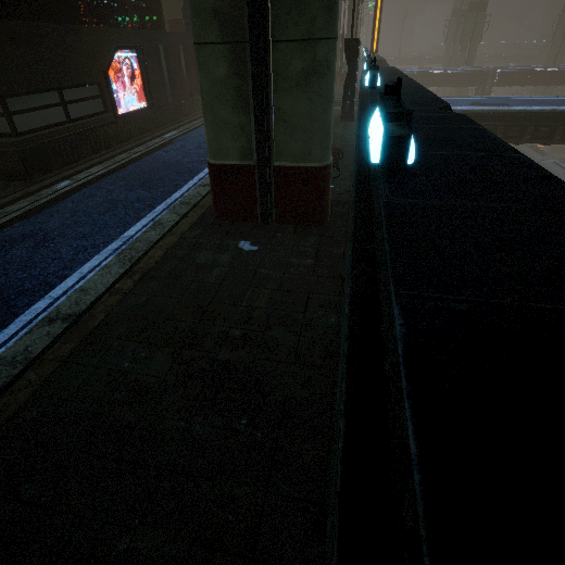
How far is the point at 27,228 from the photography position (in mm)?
6534

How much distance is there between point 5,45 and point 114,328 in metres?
8.35

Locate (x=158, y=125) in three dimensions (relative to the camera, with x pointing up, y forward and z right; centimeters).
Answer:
(663, 1416, -524)

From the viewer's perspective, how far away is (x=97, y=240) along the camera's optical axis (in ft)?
19.9

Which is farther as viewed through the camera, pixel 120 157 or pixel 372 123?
pixel 120 157

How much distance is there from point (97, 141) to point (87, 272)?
7768mm

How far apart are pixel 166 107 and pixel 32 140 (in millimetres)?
7316

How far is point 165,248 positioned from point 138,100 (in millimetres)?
10106

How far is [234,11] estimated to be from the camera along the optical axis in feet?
15.3

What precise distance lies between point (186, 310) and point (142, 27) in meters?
16.2

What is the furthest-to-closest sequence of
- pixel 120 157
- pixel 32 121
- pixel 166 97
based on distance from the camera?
pixel 166 97 > pixel 120 157 > pixel 32 121

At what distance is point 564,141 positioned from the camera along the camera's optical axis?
57.8 ft

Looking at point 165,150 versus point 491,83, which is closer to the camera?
point 165,150

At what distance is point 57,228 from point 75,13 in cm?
959

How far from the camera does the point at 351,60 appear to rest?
13.2 m

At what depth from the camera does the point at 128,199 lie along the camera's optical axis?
25.2 feet

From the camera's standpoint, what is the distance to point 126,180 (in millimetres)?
8762

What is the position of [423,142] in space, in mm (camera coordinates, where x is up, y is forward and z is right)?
(1336, 3259, 1338)

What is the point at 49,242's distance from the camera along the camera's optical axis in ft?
19.8

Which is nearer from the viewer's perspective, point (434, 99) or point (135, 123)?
point (434, 99)

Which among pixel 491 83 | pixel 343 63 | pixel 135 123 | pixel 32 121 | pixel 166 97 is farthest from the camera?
pixel 491 83

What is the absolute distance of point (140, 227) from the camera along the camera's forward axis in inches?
254

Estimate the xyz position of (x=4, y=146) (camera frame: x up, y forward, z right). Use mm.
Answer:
(3395, 8300, -6888)
